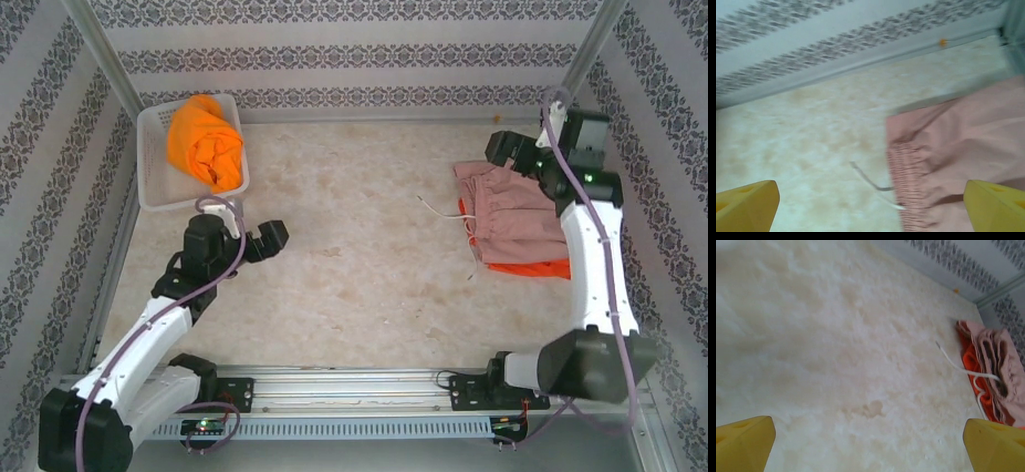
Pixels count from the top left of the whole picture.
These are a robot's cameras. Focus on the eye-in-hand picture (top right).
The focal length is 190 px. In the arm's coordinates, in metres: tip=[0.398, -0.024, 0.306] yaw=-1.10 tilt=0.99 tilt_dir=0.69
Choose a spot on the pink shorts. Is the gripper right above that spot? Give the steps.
Pink shorts: pixel (957, 145)
Spot straight below the gripper: (917, 209)
Gap right in the image ≈ 0.072 m
Gap up in the image ≈ 0.090 m
Image right, in the arm's axes = (cos(yaw), sin(yaw)) = (cos(-1.10), sin(-1.10)) = (0.454, -0.891)
Image up, in the arm's axes = (-sin(yaw), cos(yaw)) = (0.891, 0.454)
Move = gap right × image right + gap up × image up = 0.072 × (0.454, -0.891) + 0.090 × (0.891, 0.454) = (0.113, -0.023) m
Target = tip + move = (0.398, -0.024) + (0.113, -0.023) = (0.511, -0.047) m
Distance to move = √(0.113² + (-0.023)²) = 0.115 m
Lined up (within 0.02 m)? 0.115 ≥ 0.02, so no
